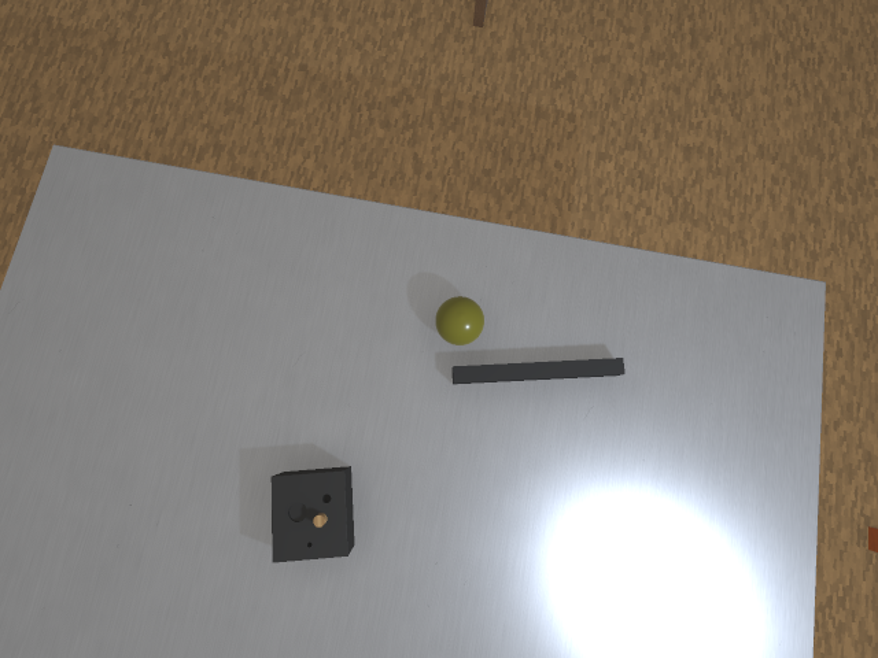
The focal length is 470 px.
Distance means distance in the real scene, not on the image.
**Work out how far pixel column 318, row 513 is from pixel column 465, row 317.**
approximately 0.26 metres

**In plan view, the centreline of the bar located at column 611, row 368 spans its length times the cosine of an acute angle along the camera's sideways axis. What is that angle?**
approximately 3°

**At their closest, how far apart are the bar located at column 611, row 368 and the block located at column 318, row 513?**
approximately 0.15 metres

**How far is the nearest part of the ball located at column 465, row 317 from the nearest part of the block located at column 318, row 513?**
approximately 0.18 metres

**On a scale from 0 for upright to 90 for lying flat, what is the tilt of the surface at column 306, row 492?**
approximately 90°

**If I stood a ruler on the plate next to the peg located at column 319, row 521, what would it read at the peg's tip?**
approximately 0.01 metres

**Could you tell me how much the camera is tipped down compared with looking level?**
approximately 80°

